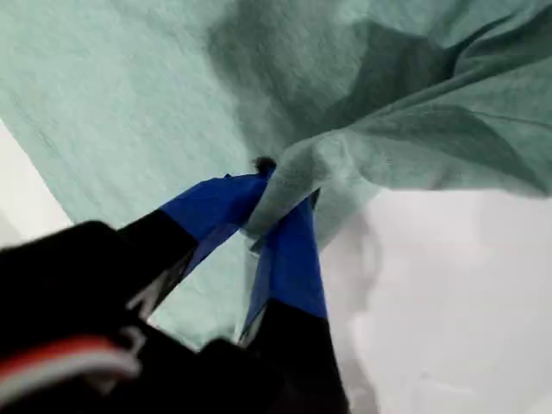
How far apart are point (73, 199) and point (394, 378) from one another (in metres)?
0.27

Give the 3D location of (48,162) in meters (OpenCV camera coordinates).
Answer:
(-0.154, -0.031, 0.293)

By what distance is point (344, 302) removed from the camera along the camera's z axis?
0.29 meters

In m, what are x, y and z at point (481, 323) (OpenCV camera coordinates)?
(0.131, 0.074, 0.268)

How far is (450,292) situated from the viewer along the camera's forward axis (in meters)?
0.26

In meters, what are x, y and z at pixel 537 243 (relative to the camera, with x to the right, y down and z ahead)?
(0.142, 0.020, 0.230)

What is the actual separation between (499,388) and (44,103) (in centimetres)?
35.5

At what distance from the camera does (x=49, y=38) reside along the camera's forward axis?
0.795 ft

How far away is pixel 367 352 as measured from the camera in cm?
30.9

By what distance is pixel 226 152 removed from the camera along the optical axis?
25.1cm

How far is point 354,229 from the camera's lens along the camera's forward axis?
25.6cm

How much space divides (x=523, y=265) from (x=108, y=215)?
26.7 cm

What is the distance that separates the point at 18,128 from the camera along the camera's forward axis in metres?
0.28

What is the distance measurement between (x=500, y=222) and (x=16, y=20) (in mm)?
292

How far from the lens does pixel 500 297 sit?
0.25 metres

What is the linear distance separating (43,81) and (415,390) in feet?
1.08

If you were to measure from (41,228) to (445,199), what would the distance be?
0.957 ft

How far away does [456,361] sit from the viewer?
0.29m
